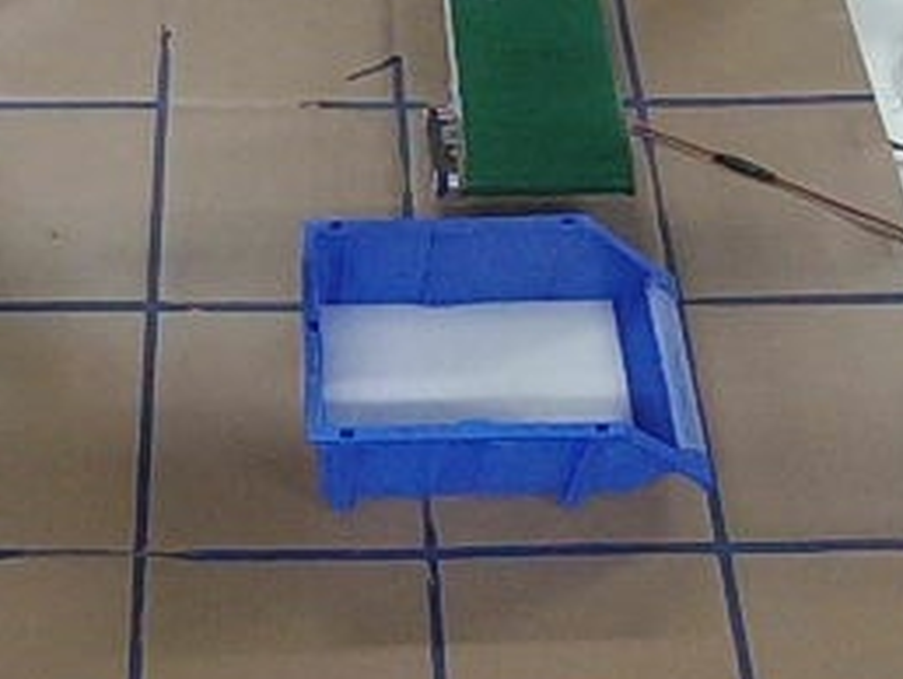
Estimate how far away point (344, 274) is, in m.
1.110
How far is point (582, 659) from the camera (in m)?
1.014
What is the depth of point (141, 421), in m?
1.120
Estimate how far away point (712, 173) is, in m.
1.249
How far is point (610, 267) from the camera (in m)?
1.107
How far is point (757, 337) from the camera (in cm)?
115.4
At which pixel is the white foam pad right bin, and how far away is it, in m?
(414, 362), 1.116 m
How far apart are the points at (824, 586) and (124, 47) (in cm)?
84.0
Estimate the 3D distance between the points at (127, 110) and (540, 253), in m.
0.457
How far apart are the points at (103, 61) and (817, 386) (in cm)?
75.7
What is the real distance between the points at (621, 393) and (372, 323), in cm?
22.0
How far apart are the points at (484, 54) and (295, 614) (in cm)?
56.8
